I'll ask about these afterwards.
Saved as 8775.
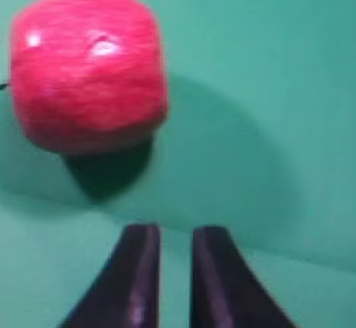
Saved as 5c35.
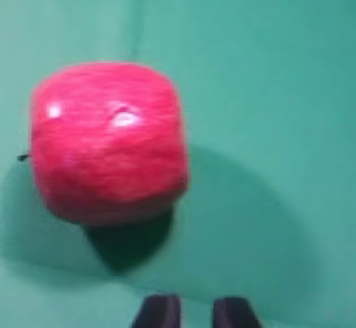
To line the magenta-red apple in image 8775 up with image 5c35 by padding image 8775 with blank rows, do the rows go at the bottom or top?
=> top
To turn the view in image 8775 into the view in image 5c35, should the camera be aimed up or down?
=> up
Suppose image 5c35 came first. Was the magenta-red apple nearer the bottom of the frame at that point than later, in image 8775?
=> yes
